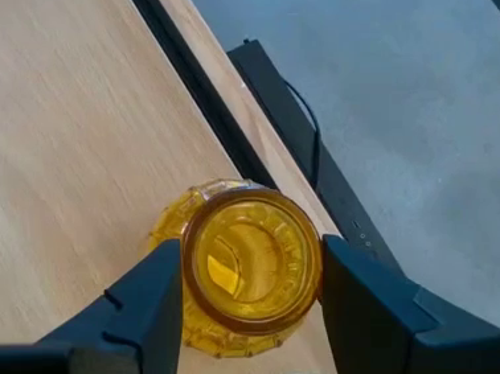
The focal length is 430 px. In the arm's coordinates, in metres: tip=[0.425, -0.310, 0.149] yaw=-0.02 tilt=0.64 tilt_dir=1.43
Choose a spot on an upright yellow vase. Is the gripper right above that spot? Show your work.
Upright yellow vase: pixel (244, 270)
Going straight down, the gripper lands at: (252, 256)
Gap right in the image: about -0.002 m
Gap up in the image: about -0.004 m
Image right, in the arm's axes = (cos(yaw), sin(yaw)) = (cos(-0.02), sin(-0.02)) = (1.000, -0.020)
Image up, in the arm's axes = (-sin(yaw), cos(yaw)) = (0.020, 1.000)
Move = gap right * image right + gap up * image up = -0.002 * (1.000, -0.020) + (-0.004) * (0.020, 1.000) = (-0.002, -0.004) m
Goal = tip + move = (0.425, -0.310) + (-0.002, -0.004) = (0.423, -0.314) m
Length of the move = sqrt((-0.002)^2 + (-0.004)^2) = 0.004 m
Lined up (within 0.02 m)? 0.004 < 0.02, so yes
